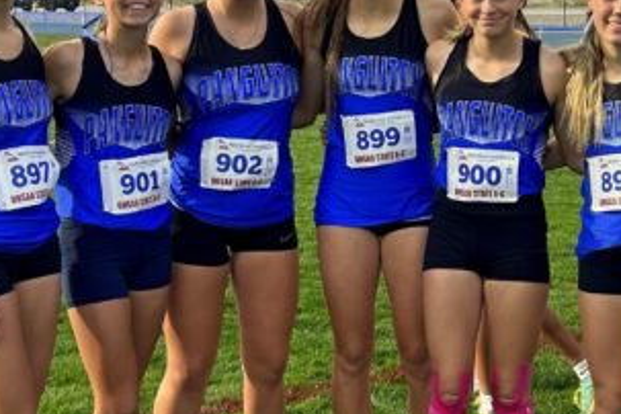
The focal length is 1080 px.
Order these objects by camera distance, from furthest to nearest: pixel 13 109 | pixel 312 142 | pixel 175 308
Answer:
pixel 312 142, pixel 175 308, pixel 13 109

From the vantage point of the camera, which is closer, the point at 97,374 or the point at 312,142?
the point at 97,374

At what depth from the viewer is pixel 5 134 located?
10.4 feet

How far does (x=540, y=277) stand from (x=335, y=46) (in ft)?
3.46

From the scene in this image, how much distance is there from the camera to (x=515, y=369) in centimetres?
352

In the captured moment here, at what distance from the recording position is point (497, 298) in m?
3.48

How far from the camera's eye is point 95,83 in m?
3.45

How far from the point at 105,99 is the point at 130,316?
0.69 m

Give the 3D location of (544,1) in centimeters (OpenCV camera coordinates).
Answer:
(1409, -1240, 6511)

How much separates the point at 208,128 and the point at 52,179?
659mm

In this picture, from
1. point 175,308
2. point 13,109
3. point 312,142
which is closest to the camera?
point 13,109

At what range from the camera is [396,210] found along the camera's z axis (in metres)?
3.68

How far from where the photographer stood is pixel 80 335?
3.50 metres

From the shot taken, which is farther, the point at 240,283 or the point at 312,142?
the point at 312,142

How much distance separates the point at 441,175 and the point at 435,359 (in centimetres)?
62

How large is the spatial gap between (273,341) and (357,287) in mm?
384

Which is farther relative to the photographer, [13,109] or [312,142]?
[312,142]

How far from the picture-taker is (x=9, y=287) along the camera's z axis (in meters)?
3.16

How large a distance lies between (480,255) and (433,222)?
0.69ft

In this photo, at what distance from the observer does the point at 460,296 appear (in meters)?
3.51

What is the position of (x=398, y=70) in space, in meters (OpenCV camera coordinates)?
(0.30, -0.46, 3.68)

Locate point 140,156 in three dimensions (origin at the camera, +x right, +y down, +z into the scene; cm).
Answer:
(-54, -16, 351)

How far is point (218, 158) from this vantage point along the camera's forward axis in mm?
3709
